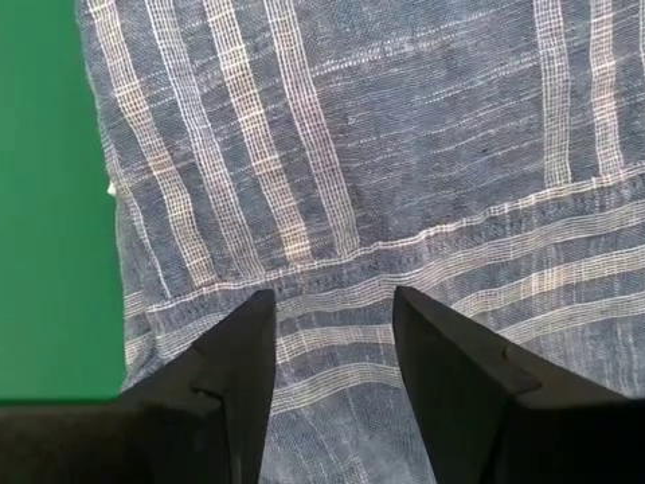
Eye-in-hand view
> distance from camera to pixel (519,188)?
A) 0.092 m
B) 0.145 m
B
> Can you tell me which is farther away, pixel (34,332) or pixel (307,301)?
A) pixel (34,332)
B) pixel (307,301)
A
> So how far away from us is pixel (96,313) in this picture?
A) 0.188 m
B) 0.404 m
A
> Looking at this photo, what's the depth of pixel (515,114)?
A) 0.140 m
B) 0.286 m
A
